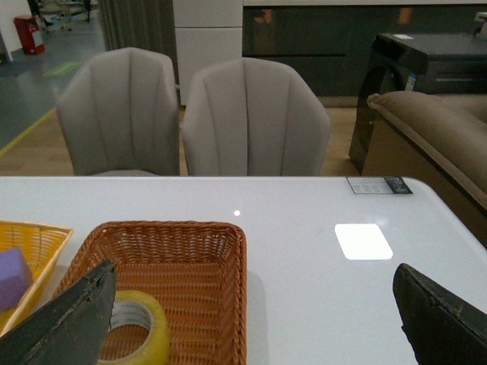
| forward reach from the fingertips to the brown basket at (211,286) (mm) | 302 |
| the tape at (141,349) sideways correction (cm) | left: 10 |
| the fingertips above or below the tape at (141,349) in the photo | above |
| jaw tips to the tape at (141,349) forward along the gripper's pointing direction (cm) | 16 |
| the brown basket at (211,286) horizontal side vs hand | left |
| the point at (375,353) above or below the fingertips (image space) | below |
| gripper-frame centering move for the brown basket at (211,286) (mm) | left: 33, down: 307 |
